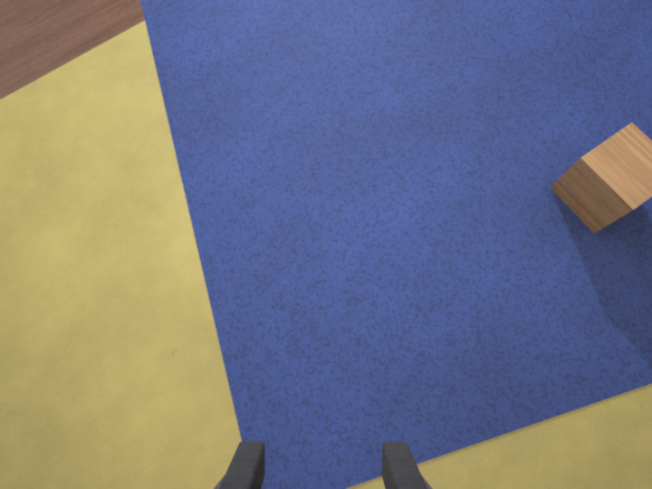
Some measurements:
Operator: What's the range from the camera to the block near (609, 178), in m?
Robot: roughly 0.201 m
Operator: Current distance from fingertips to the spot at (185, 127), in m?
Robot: roughly 0.224 m
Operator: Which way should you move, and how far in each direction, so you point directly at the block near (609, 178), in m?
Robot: right by 0.136 m and up by 0.083 m
